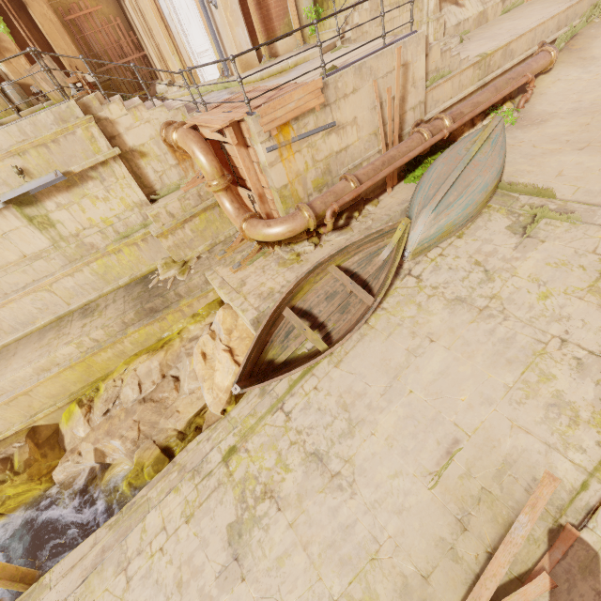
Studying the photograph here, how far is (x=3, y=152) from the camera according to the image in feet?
23.0

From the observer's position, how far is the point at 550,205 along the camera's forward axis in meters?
6.91

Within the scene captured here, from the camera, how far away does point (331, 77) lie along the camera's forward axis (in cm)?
669

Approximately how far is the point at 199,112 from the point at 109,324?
6383mm

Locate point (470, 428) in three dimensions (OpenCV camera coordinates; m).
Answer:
(2.88, 2.17, 5.09)

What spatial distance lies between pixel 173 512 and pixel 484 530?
5845 millimetres

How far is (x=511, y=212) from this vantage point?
729cm

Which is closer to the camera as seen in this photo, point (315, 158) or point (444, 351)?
point (444, 351)

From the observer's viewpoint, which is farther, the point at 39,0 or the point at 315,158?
the point at 39,0

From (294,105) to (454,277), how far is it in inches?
204

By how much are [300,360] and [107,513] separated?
23.0 feet

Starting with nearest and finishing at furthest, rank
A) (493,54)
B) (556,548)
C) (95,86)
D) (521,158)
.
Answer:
1. (556,548)
2. (521,158)
3. (493,54)
4. (95,86)

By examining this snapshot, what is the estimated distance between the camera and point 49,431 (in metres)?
9.00

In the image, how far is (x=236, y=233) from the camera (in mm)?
9961

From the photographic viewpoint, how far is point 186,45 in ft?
37.7

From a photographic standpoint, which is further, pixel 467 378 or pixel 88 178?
pixel 88 178

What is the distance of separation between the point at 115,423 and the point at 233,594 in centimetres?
533

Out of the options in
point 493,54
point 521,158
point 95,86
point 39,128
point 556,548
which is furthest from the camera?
point 95,86

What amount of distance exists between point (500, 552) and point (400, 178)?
905cm

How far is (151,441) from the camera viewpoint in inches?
322

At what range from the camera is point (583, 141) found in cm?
787

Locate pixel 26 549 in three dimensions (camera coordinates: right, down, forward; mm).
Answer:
(-7572, 6897, 8312)

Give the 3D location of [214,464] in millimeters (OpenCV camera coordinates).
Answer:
(-1891, 3606, 6613)
